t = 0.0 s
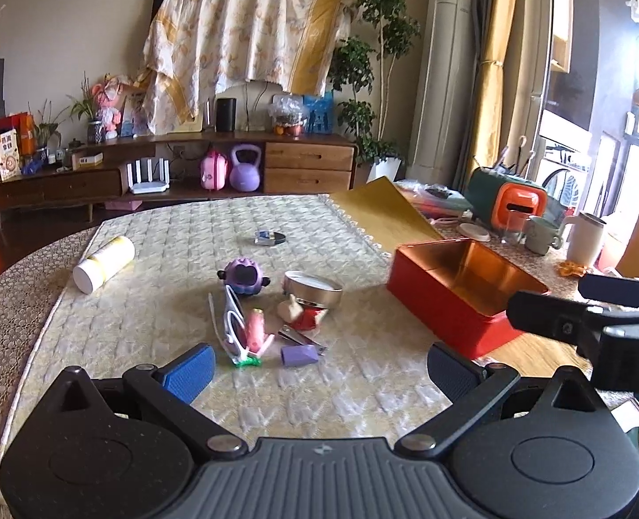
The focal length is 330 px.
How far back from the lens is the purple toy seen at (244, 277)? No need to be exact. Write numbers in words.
forty centimetres
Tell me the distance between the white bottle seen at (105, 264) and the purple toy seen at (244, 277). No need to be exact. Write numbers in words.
twenty-one centimetres
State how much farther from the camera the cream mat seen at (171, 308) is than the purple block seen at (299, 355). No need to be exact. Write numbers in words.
six centimetres
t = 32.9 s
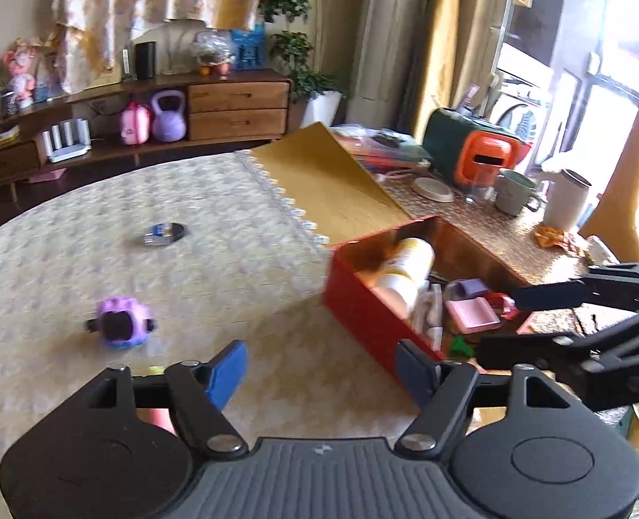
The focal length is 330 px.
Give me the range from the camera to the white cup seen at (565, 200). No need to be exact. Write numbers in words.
fifty-two centimetres
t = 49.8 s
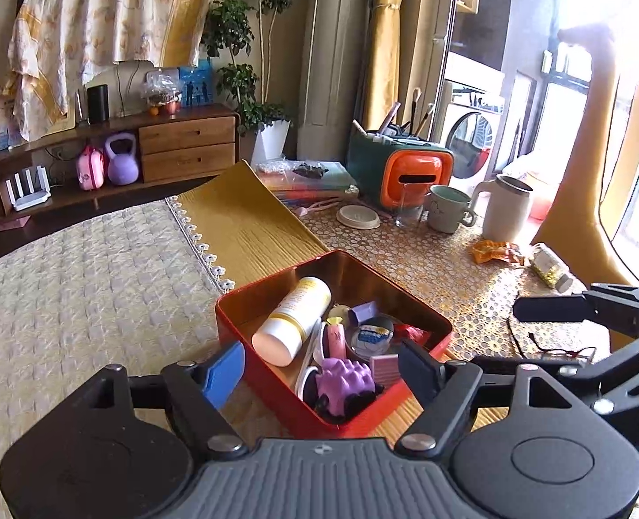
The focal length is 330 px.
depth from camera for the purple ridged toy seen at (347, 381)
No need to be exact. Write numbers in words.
twenty-six centimetres
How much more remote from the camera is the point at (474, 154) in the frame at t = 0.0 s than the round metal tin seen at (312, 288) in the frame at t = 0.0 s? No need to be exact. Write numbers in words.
one hundred twenty-five centimetres
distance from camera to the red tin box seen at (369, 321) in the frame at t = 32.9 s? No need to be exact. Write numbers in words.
twenty-nine centimetres
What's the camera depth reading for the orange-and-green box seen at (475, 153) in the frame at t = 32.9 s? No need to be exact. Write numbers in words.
fifty-eight centimetres
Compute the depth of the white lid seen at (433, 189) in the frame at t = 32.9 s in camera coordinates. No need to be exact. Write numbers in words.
sixty centimetres
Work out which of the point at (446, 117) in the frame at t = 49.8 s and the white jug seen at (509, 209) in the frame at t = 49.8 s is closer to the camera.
the white jug seen at (509, 209) in the frame at t = 49.8 s
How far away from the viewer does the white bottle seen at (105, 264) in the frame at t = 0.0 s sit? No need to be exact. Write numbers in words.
forty centimetres
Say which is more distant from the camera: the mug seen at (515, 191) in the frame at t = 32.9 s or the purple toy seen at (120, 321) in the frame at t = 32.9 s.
the mug
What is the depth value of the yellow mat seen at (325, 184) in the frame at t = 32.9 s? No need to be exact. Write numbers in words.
fifty-six centimetres
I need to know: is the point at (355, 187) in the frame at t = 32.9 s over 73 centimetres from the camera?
no
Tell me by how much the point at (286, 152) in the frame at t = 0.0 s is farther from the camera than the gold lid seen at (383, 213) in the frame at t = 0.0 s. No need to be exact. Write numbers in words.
ninety-eight centimetres
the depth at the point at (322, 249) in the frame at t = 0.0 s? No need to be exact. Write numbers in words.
fifty-seven centimetres
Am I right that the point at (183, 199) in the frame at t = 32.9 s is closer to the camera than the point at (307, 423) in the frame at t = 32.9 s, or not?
no
